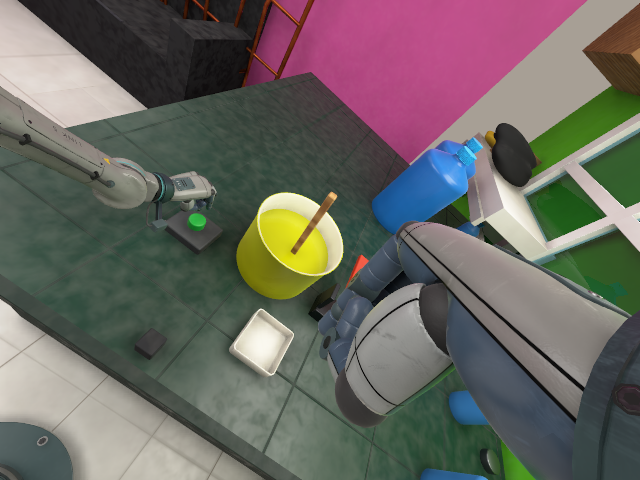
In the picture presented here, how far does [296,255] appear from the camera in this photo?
0.724 metres

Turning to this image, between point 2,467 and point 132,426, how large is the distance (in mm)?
335

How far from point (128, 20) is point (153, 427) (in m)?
2.350

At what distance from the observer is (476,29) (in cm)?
149.5

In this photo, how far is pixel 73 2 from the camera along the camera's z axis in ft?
5.307

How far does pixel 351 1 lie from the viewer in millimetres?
1633

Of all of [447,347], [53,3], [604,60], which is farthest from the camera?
[53,3]

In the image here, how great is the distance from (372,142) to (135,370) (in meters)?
1.798

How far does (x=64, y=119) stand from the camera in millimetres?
1519

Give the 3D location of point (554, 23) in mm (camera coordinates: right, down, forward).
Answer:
(1291, -1192, 1371)

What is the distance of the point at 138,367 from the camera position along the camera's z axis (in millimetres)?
505

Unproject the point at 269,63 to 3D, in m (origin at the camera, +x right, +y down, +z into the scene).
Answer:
(-0.415, -1.450, 2.046)

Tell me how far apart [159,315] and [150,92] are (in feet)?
6.402

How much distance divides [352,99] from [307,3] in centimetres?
64.7

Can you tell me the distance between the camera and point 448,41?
5.155ft

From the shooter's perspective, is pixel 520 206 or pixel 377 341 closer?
pixel 377 341

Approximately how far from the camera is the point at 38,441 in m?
0.853

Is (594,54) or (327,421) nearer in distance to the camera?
(327,421)

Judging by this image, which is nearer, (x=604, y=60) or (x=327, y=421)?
(x=327, y=421)

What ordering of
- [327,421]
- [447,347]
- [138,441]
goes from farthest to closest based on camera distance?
[138,441] → [327,421] → [447,347]

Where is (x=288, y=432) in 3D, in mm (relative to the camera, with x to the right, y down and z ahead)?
(-75, 455, 589)

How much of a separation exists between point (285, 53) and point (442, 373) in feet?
7.450

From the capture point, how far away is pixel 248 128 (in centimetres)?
110.5
